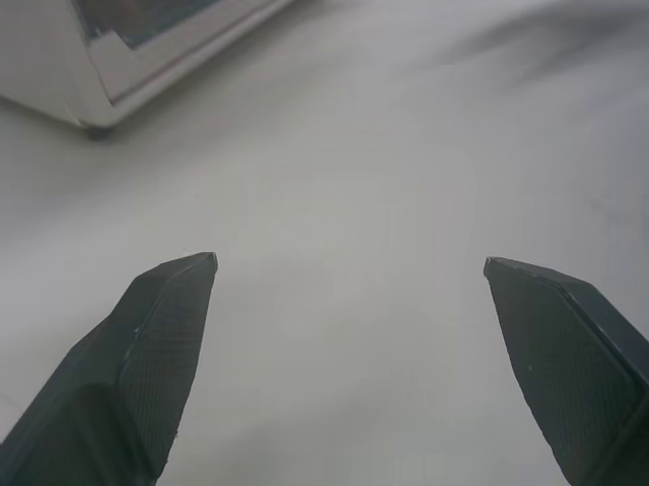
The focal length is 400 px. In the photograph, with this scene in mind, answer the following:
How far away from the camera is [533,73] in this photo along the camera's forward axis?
10.15 inches

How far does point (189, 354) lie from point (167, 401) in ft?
0.039

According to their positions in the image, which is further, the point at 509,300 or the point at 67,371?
the point at 509,300

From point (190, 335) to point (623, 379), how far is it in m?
0.076

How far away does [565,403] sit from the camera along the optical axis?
0.070 meters

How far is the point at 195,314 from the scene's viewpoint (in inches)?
3.35

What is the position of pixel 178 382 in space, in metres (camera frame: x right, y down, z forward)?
(-0.028, 0.026, 0.075)

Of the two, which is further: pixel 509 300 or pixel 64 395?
pixel 509 300

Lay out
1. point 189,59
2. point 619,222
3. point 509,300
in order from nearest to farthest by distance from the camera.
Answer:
1. point 509,300
2. point 619,222
3. point 189,59

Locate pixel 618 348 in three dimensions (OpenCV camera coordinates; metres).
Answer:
(0.045, 0.016, 0.061)

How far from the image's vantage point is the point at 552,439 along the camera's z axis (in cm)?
7.3

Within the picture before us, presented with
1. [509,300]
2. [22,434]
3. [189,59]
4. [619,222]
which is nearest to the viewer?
[22,434]

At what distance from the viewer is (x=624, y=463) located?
0.190 ft

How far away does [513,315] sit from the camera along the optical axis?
3.50 inches

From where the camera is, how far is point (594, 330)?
6.4 centimetres

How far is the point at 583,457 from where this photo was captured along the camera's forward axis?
65mm

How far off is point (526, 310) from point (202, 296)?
0.070 meters

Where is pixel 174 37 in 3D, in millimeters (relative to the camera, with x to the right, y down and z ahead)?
(-90, -124, 237)

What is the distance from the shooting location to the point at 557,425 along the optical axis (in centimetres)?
7.2

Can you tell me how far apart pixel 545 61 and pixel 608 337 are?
0.872ft

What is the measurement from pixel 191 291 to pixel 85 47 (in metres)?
0.174
